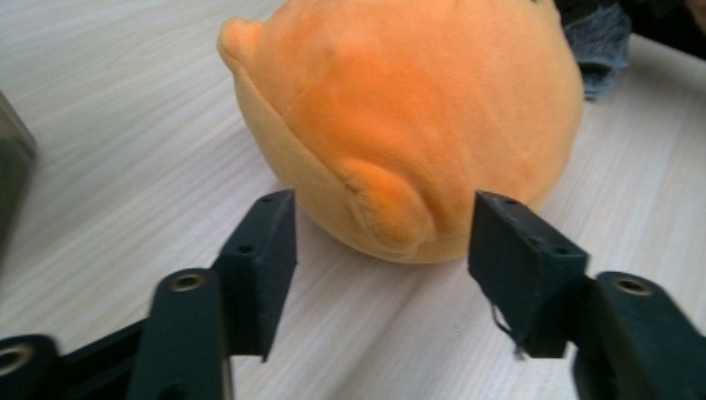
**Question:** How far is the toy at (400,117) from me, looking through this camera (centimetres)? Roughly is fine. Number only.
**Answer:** 12

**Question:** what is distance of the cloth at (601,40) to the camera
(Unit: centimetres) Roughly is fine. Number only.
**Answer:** 27

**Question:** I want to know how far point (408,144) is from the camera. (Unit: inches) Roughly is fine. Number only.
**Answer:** 5

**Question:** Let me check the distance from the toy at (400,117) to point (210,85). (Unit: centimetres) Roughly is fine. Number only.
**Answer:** 17

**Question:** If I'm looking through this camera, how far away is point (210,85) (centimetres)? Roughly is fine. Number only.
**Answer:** 24

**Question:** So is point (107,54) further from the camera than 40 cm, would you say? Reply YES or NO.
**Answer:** NO

